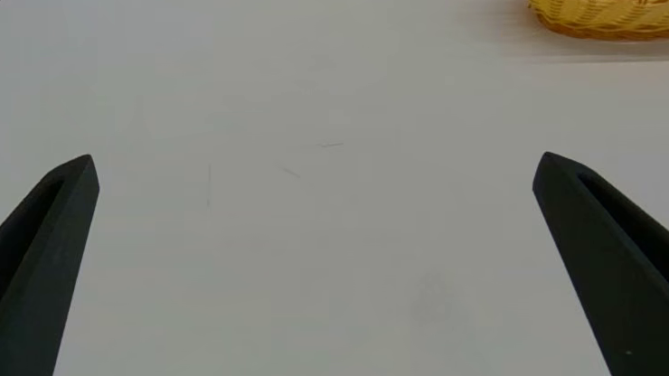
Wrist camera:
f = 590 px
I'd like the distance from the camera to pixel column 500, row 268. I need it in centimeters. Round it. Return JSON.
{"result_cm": 27}
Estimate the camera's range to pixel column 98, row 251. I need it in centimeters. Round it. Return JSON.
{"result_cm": 27}
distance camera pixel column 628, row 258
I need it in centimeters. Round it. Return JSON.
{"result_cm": 9}
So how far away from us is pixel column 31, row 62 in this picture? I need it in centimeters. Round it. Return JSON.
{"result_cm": 41}
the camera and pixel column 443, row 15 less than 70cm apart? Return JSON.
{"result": true}
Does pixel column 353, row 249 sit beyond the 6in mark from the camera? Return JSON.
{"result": true}
